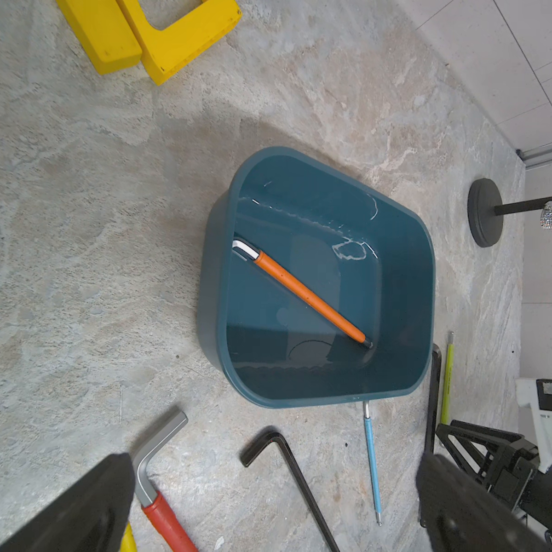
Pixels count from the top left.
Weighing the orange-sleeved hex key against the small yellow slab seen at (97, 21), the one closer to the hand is the orange-sleeved hex key.
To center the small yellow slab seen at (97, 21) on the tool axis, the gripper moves 10.9 cm to the left and 14.0 cm up.
